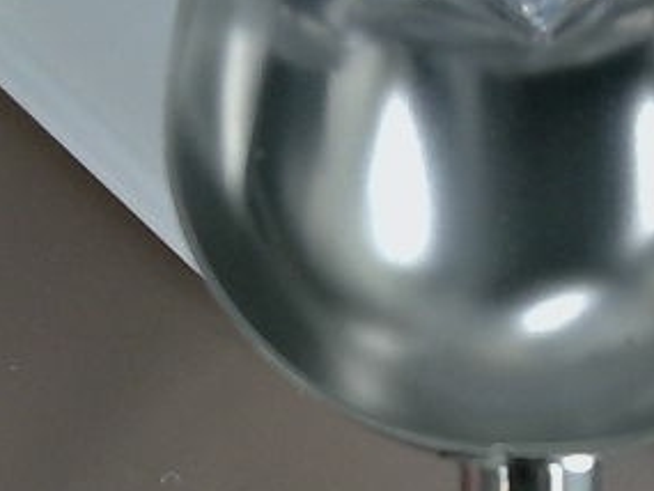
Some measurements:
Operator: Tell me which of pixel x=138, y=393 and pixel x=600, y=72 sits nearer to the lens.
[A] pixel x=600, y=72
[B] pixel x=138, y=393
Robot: [A]
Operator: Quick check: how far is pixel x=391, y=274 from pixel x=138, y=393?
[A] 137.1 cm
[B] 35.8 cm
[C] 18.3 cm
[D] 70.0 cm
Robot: [C]
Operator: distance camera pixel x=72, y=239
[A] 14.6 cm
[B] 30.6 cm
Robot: [B]
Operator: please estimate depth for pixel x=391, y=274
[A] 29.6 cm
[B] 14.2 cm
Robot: [B]
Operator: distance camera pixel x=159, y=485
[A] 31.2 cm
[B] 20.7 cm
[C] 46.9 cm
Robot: [A]
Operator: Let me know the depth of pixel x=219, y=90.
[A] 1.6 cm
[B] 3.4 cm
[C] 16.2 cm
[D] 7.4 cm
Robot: [C]
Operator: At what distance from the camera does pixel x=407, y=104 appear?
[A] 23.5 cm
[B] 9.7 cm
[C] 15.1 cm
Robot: [C]
